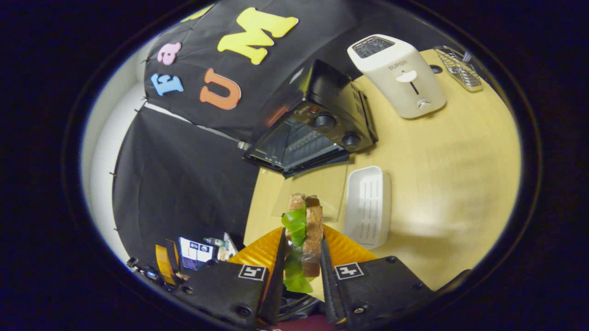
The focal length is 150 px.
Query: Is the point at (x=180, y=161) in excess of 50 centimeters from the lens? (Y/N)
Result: Y
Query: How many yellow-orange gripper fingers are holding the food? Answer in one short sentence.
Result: Two gripper fingers are holding the food.
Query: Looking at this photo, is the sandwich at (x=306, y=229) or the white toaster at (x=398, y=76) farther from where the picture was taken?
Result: The white toaster
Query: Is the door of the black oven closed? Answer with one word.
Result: No
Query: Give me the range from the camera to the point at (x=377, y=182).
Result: 22.7 centimeters
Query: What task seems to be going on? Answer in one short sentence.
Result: The gripper is holding a sandwich with lettuce, apparently to make or move it.
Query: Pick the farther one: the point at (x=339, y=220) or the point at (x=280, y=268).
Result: The point at (x=339, y=220)
